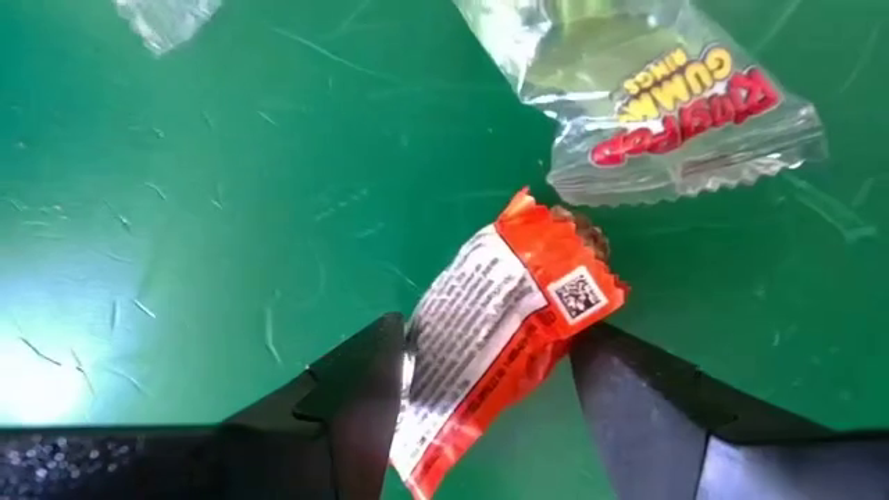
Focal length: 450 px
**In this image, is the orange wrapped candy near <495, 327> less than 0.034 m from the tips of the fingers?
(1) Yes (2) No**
1

